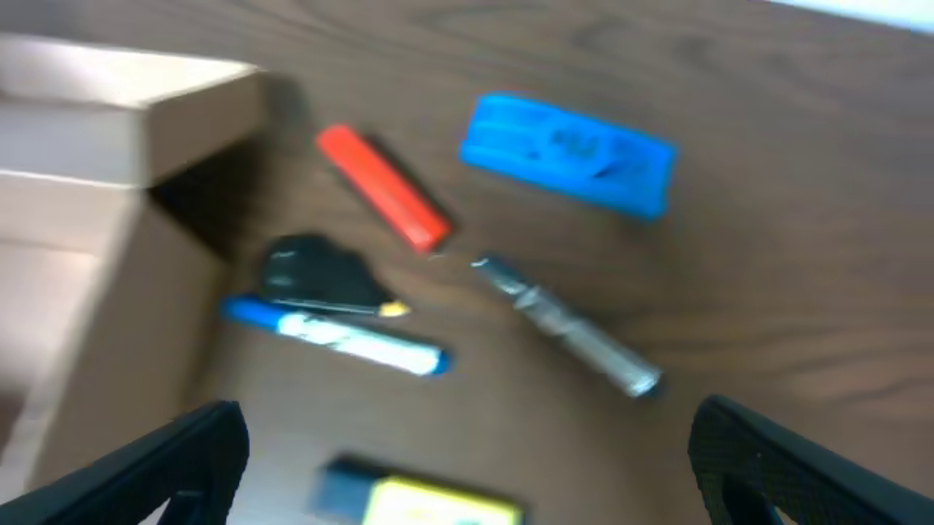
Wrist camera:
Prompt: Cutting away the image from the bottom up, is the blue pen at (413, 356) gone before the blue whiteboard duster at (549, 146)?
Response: yes

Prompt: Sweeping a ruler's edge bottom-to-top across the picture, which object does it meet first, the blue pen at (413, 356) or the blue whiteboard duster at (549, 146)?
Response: the blue pen

